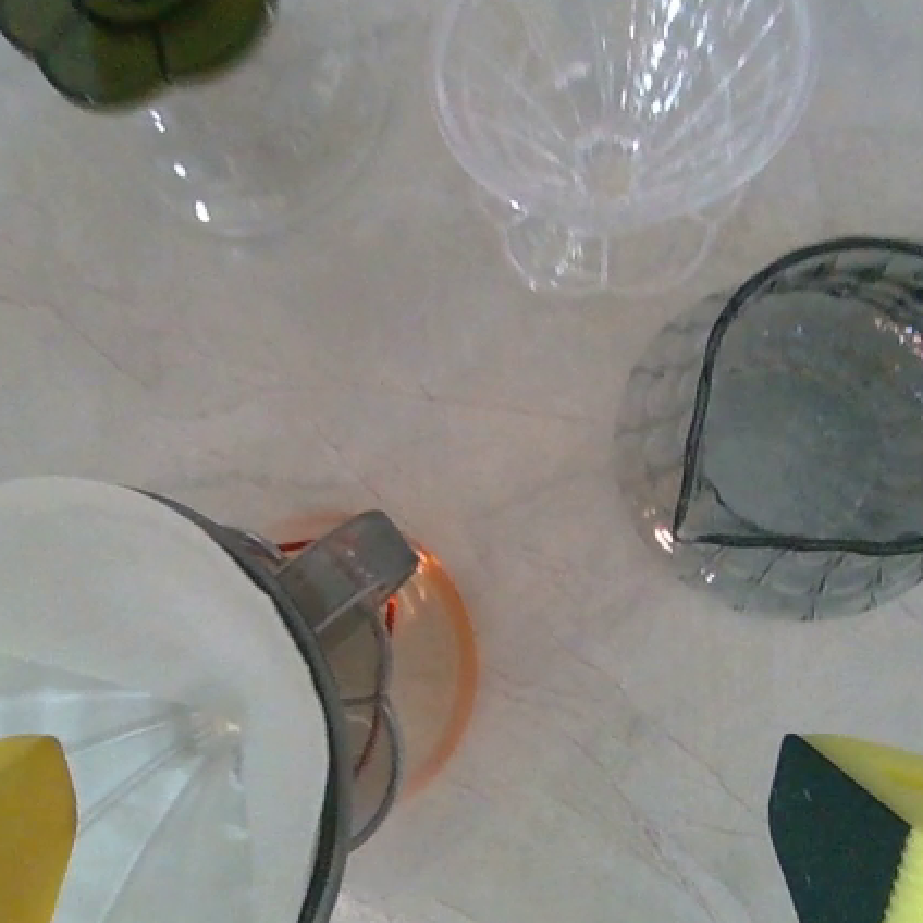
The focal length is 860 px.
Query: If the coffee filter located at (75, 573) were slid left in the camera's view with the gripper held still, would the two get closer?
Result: no
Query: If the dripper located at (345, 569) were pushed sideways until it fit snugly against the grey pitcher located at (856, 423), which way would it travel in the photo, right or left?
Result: right
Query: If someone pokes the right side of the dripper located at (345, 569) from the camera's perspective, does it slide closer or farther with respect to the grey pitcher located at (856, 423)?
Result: farther
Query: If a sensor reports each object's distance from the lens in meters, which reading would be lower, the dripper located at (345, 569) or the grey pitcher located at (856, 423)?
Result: the dripper
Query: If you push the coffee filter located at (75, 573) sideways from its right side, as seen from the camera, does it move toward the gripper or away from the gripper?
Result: away from the gripper
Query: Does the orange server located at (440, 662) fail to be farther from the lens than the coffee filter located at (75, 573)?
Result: no
